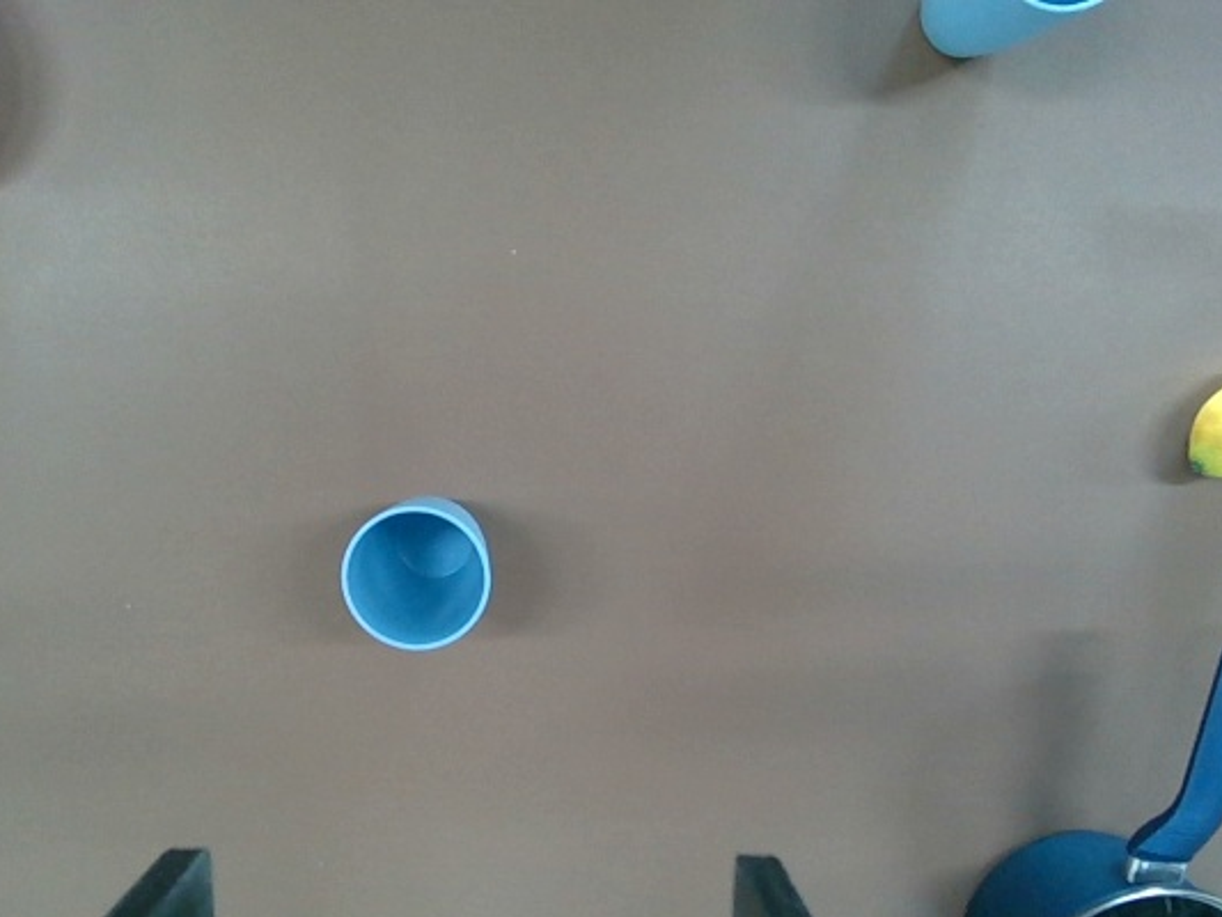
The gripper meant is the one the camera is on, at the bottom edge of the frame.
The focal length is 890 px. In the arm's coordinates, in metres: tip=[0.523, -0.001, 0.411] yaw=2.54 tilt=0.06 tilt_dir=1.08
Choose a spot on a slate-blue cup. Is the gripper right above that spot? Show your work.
Slate-blue cup: at (416, 574)
Going straight down, the gripper lands at: (511, 531)
Offset right in the image ≈ -0.062 m
Offset up in the image ≈ -0.025 m
Image right, in the arm's axes = (cos(yaw), sin(yaw)) = (cos(2.54), sin(2.54)) = (-0.824, 0.566)
Image up, in the arm's axes = (-sin(yaw), cos(yaw)) = (-0.566, -0.824)
Move = offset right × image right + offset up × image up = -0.062 × (-0.824, 0.566) + (-0.025) × (-0.566, -0.824) = (0.065, -0.014) m
New position = tip + move = (0.523, -0.001) + (0.065, -0.014) = (0.588, -0.015) m
Distance to move = √(0.065² + (-0.014)²) = 0.066 m
Lined up (within 0.02 m)? 0.066 ≥ 0.02, so no
